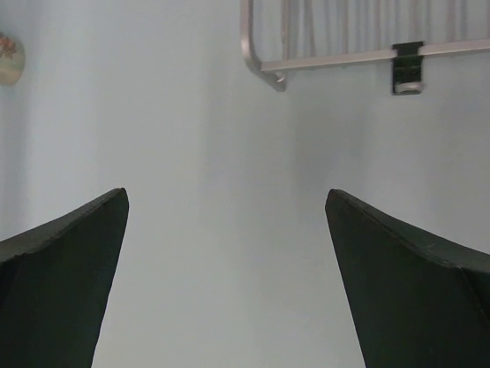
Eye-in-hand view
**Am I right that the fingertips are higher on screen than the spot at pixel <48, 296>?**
yes

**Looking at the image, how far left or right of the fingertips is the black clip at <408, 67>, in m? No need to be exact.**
0.12m right

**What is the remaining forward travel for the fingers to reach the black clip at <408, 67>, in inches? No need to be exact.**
about 4in

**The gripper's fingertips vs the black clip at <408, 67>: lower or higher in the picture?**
lower

